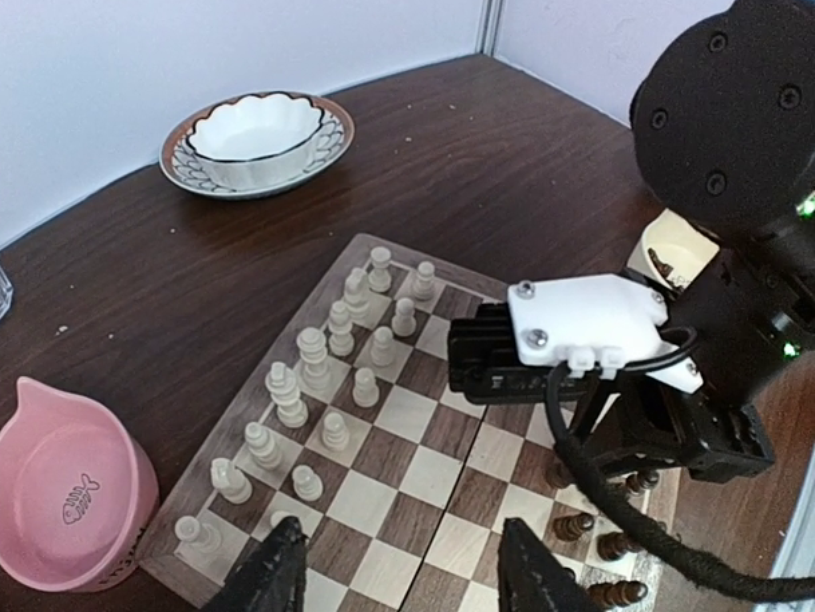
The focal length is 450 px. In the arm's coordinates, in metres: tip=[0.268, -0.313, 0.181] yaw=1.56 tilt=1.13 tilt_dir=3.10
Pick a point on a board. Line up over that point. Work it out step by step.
Board: at (403, 528)
Spot straight below the gripper: (384, 588)
Gap right in the picture ≈ 0.010 m
Gap up in the picture ≈ 0.034 m
Picture right, in the arm's axes = (cos(yaw), sin(yaw)) = (cos(1.56), sin(1.56)) = (0.011, 1.000)
Picture up, in the arm's axes = (-sin(yaw), cos(yaw)) = (-1.000, 0.011)
Move = gap right · picture right + gap up · picture up = 0.010 · (0.011, 1.000) + 0.034 · (-1.000, 0.011) = (-0.034, 0.010) m
Target = tip + move = (0.268, -0.313) + (-0.034, 0.010) = (0.234, -0.303) m
Distance to move = √((-0.034)² + 0.010²) = 0.035 m
Lined up to begin with (within 0.02 m)? 0.035 ≥ 0.02, so no
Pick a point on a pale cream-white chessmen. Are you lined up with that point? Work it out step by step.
Pale cream-white chessmen: at (379, 276)
Spot straight below the gripper: (384, 588)
Gap right in the picture ≈ -0.009 m
Gap up in the picture ≈ 0.203 m
Picture right, in the arm's axes = (cos(yaw), sin(yaw)) = (cos(1.56), sin(1.56)) = (0.011, 1.000)
Picture up, in the arm's axes = (-sin(yaw), cos(yaw)) = (-1.000, 0.011)
Move = gap right · picture right + gap up · picture up = -0.009 · (0.011, 1.000) + 0.203 · (-1.000, 0.011) = (-0.203, -0.007) m
Target = tip + move = (0.268, -0.313) + (-0.203, -0.007) = (0.065, -0.320) m
Distance to move = √((-0.203)² + (-0.007)²) = 0.203 m
Lined up (within 0.02 m)? 0.203 ≥ 0.02, so no
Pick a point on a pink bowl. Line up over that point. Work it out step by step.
Pink bowl: at (63, 486)
Spot straight below the gripper: (384, 588)
Gap right in the picture ≈ -0.214 m
Gap up in the picture ≈ 0.034 m
Picture right, in the arm's axes = (cos(yaw), sin(yaw)) = (cos(1.56), sin(1.56)) = (0.011, 1.000)
Picture up, in the arm's axes = (-sin(yaw), cos(yaw)) = (-1.000, 0.011)
Move = gap right · picture right + gap up · picture up = -0.214 · (0.011, 1.000) + 0.034 · (-1.000, 0.011) = (-0.036, -0.214) m
Target = tip + move = (0.268, -0.313) + (-0.036, -0.214) = (0.232, -0.527) m
Distance to move = √((-0.036)² + (-0.214)²) = 0.217 m
Lined up to begin with (within 0.02 m)? 0.217 ≥ 0.02, so no
